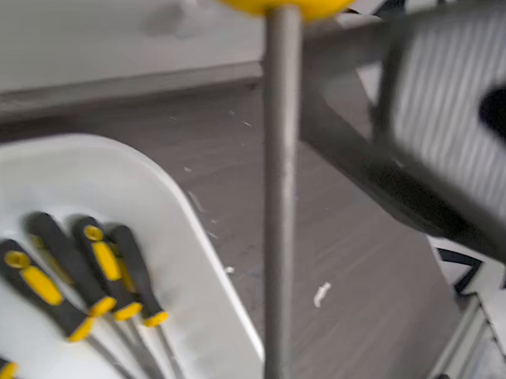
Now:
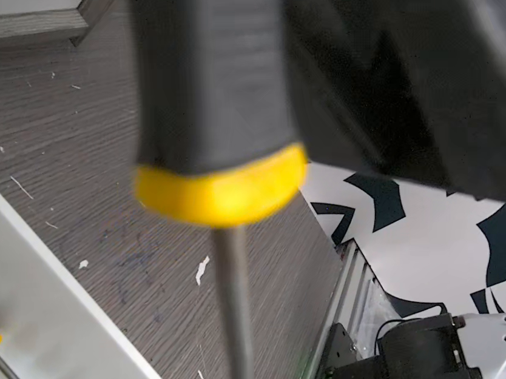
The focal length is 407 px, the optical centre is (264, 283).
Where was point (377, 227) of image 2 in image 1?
out of view
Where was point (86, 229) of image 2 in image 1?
[236, 241]
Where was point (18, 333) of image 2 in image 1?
[178, 315]
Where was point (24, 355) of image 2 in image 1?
[179, 333]
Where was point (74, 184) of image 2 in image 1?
[232, 203]
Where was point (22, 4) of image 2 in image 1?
[222, 59]
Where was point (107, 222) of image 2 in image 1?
[251, 239]
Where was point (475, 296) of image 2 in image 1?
out of view
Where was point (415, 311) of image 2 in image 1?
out of view
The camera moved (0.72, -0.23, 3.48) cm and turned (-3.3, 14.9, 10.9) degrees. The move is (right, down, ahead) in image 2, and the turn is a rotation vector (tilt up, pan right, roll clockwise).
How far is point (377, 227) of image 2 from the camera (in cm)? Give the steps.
Match in image 1: out of view, so can't triangulate
Depth ≈ 67.4 cm
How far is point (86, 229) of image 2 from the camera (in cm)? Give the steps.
Match in image 1: (236, 241)
Lens distortion: small
Corrected for the turn = (236, 241) rotated by (3.3, -14.9, -10.9) degrees = (115, 231)
Disparity in x = 115 - 86 = 29 px
Pixels from centre = 115 - 264 = -149 px
Depth = (focal length × move right - pixels from centre × move ahead) / disparity = (407 × 0.72 - (-149) × 3.48) / 29 = (293.04 - (-518.52)) / 29 = 811.56 / 29 = 28.0 cm
